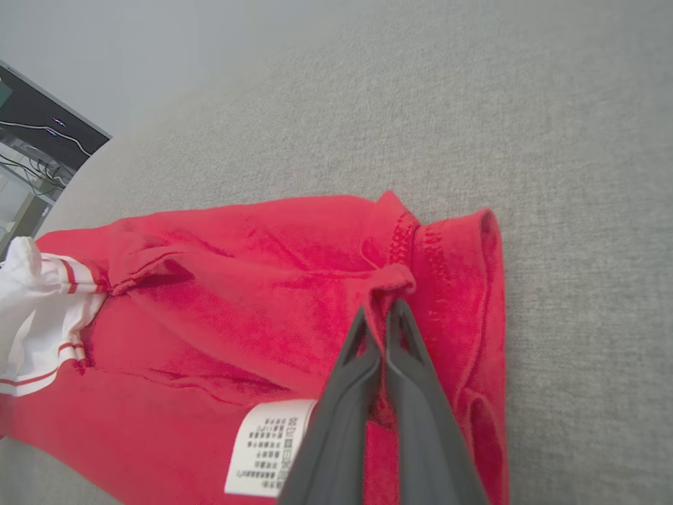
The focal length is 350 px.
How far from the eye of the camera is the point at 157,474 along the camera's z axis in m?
0.148

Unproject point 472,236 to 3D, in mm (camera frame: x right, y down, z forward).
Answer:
(42, -5, 106)

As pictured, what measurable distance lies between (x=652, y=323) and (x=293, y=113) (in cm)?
23.4

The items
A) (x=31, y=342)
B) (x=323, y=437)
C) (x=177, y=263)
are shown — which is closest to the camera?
(x=323, y=437)

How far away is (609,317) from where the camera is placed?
9.4 centimetres

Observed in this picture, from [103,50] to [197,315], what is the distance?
3.085ft

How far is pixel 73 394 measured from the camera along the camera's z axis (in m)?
0.222

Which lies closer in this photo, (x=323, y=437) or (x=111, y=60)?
(x=323, y=437)

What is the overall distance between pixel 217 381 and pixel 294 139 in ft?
0.500

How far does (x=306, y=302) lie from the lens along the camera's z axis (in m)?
0.138

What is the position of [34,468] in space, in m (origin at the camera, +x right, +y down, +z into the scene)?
(-0.212, 0.151, 0.245)

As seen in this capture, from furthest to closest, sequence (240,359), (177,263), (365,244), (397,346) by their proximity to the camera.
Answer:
(177,263), (240,359), (365,244), (397,346)

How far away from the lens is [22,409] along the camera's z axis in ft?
0.854

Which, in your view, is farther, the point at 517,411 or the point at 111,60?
the point at 111,60

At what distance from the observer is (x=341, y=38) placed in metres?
0.275

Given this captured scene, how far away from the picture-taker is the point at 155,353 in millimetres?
197

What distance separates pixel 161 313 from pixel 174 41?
78.8cm

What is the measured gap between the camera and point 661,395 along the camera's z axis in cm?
7.9

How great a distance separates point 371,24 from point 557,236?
22.3 centimetres

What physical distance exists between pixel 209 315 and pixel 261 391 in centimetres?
5.1

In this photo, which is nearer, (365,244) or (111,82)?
(365,244)

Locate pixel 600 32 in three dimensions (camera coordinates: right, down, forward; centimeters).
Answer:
(11.7, -9.9, 14.6)

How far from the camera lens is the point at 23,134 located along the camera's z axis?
5.154 ft
